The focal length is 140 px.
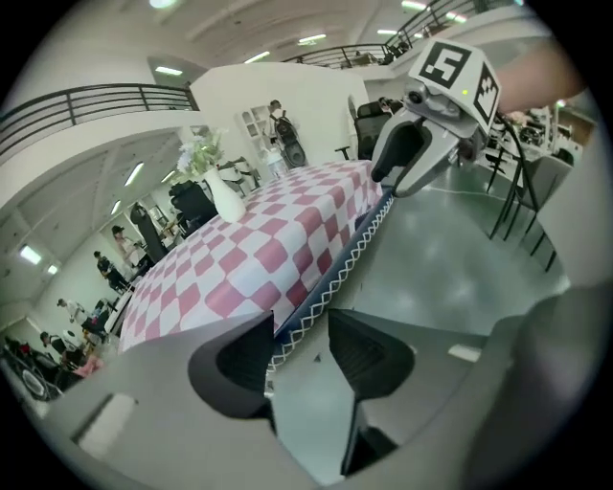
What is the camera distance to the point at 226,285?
0.261 meters

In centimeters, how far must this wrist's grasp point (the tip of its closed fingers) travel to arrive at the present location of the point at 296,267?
27.2

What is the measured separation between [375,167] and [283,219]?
0.273 m

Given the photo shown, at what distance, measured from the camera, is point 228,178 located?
252.3 cm

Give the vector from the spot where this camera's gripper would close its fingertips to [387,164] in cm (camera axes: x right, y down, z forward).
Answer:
(10.5, -15.8, 5.2)

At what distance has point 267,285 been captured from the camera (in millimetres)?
325

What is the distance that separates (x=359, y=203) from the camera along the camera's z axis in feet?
1.863

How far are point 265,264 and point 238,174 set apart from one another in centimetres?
310.2

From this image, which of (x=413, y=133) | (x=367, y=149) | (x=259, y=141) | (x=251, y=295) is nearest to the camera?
(x=413, y=133)

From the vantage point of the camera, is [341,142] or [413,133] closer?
[413,133]

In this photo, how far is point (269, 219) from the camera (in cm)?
42.0

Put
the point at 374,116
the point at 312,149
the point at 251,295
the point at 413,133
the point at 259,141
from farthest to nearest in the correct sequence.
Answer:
the point at 312,149
the point at 259,141
the point at 374,116
the point at 251,295
the point at 413,133

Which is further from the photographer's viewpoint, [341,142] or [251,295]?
[341,142]

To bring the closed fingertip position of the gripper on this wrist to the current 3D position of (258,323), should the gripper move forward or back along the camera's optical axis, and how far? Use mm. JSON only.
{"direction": "back", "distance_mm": 40}

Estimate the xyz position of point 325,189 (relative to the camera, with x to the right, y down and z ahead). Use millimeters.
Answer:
(76, -175, 461)

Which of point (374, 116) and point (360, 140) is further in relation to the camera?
point (360, 140)

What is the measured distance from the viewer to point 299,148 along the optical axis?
1.743 m

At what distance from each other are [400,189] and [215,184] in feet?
1.718

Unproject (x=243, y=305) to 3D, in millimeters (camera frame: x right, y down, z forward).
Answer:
(-129, 141, 291)

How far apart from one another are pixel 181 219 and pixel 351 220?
2.602m

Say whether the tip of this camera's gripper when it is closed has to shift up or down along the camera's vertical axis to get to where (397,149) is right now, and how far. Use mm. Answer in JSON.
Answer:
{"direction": "up", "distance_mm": 177}

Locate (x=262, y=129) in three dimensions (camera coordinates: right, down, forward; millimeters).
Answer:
(-824, -2367, 2514)

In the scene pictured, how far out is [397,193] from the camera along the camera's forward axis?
5.92 inches

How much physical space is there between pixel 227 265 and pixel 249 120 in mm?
3286

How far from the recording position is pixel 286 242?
0.332 m

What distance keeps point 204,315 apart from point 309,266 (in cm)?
29.5

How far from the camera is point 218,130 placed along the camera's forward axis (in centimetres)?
34.0
